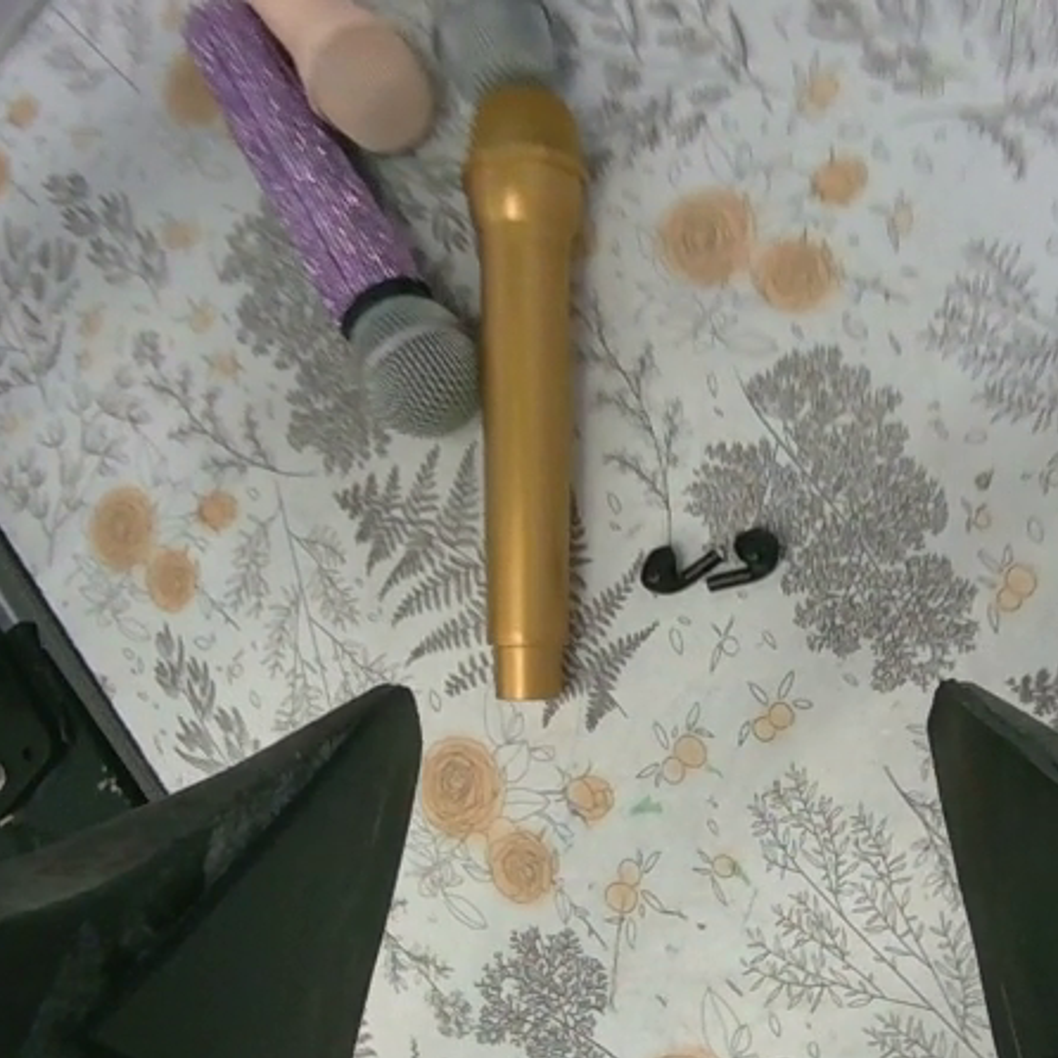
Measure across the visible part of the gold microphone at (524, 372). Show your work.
True span ≈ 23.3 cm
Edge pixels: (524, 81), (524, 700)
Apparent span = 700 - 81 = 619 px
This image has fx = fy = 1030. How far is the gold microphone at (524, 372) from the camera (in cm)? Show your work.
Depth = focal length · true span / apparent span = 1030 · 23.3 / 619 = 38.8 cm
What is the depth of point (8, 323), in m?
0.518
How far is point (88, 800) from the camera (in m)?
0.468
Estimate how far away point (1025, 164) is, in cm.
36.5
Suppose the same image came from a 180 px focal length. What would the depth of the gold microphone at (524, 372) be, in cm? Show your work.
Depth = focal length · true span / apparent span = 180 · 23.3 / 619 = 6.8 cm
